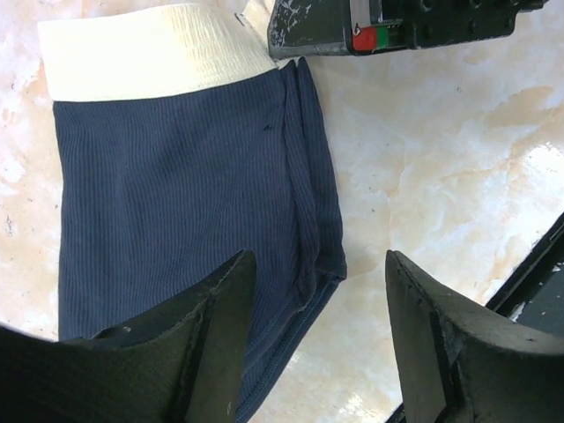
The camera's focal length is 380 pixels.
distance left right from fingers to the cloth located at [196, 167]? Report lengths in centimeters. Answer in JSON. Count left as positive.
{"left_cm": 6.0}
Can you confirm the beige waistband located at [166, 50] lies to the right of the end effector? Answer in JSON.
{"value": false}
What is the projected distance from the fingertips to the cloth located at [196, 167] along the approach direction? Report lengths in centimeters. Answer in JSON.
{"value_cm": 5.6}
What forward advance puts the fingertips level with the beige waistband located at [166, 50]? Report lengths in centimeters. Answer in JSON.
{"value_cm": 8.3}
